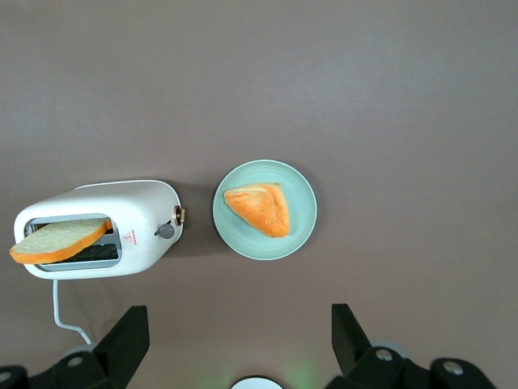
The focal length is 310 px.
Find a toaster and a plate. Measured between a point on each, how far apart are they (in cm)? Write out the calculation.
Toaster: pixel (144, 211), depth ≈ 47.7 cm
Plate: pixel (248, 242), depth ≈ 62.7 cm
Difference in the image plane ≈ 16.9 cm
Depth difference = 62.7 − 47.7 = 15.0 cm
Distance = √(difference in the image plane² + depth difference²) = √(16.9² + 15.0²) = 22.6 cm
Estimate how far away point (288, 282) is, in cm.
65.3
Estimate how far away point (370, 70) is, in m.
0.563
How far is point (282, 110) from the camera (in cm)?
58.3
